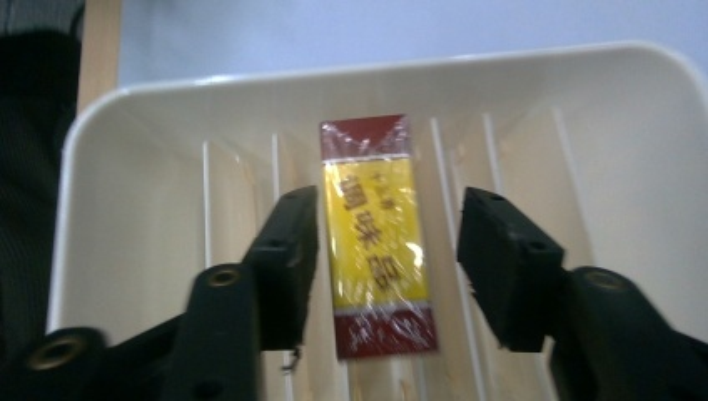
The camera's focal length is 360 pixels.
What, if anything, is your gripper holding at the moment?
Nothing; its fingers are open.
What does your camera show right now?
A small red and yellow packet with Chinese characters lies in a pale, slatted plastic container, with two black gripper fingers on either side of it.
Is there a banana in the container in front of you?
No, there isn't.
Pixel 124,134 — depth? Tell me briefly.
That's 143 mm.
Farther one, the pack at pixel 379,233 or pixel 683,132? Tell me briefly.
I'd go with pixel 683,132.
